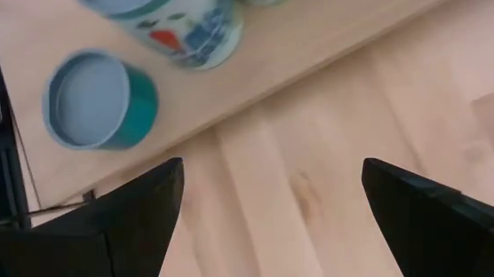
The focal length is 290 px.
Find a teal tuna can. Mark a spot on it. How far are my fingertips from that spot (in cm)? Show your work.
Where the fingertips would meet: pixel (278, 167), depth: about 10.9 cm
Teal tuna can: pixel (101, 103), depth: about 17.7 cm
Ahead = object depth - fingertip depth = 17.7 - 10.9 = 6.8 cm
Right of the fingertips: about -10.2 cm
Down from the fingertips: about -2.8 cm
Total distance = sqrt(ahead^2 + right^2 + down^2) = sqrt(6.8^2 + (-10.2)^2 + (-2.8)^2) = 12.6 cm
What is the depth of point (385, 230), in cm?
9.3
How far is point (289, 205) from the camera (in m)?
0.215
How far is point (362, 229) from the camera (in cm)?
20.3
